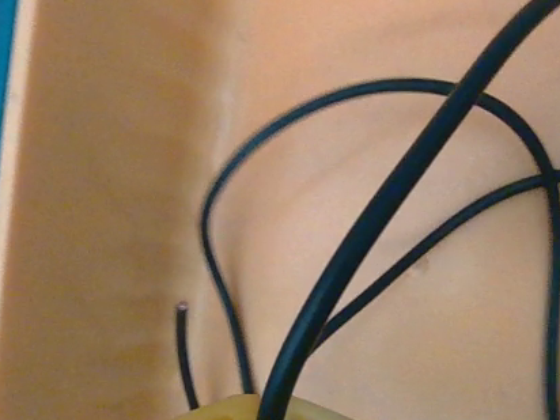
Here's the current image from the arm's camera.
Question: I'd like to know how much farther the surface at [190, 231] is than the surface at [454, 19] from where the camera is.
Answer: by 1.0in

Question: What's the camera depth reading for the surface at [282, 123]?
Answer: The surface at [282, 123] sits about 5.9in away.

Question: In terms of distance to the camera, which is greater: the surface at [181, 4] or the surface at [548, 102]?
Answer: I'd go with the surface at [181, 4].

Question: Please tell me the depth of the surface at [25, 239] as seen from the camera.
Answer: Roughly 4.6in from the viewpoint.

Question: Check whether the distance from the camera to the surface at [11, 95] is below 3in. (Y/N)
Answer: N

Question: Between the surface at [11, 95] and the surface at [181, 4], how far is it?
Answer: Roughly 2.2in in a straight line.

